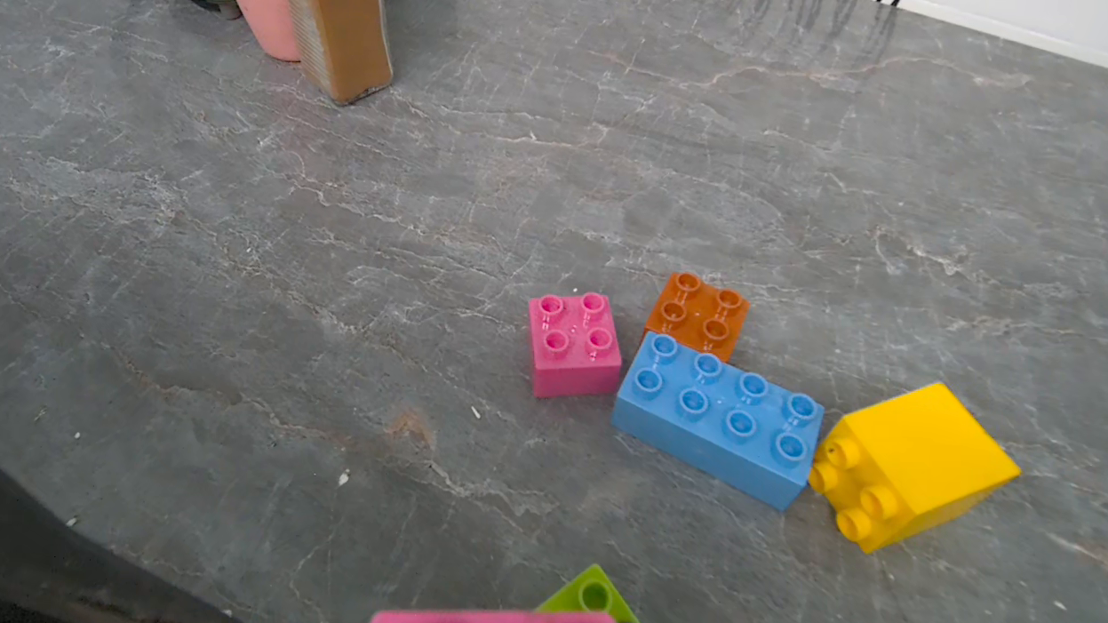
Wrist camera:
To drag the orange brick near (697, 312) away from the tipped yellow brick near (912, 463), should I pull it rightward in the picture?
No
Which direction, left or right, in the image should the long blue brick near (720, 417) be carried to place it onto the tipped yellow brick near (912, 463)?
Right
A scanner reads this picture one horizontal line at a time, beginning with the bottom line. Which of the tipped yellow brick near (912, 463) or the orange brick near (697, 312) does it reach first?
The tipped yellow brick
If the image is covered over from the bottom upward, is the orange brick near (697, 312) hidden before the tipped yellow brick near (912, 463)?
No
